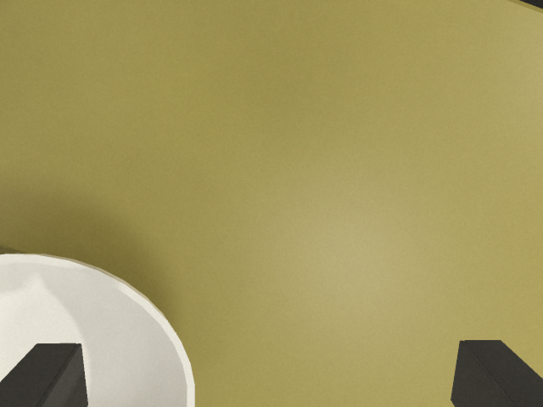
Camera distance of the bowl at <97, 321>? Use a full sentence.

In this image, the depth of the bowl at <97, 321> is roughly 0.201 m.

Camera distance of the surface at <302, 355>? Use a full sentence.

In this image, the depth of the surface at <302, 355> is roughly 0.219 m.

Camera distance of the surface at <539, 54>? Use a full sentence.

In this image, the depth of the surface at <539, 54> is roughly 0.182 m.

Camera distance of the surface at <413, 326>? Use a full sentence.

In this image, the depth of the surface at <413, 326> is roughly 0.218 m.

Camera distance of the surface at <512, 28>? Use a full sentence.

In this image, the depth of the surface at <512, 28> is roughly 0.178 m.

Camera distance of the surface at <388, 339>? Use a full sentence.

In this image, the depth of the surface at <388, 339> is roughly 0.220 m.

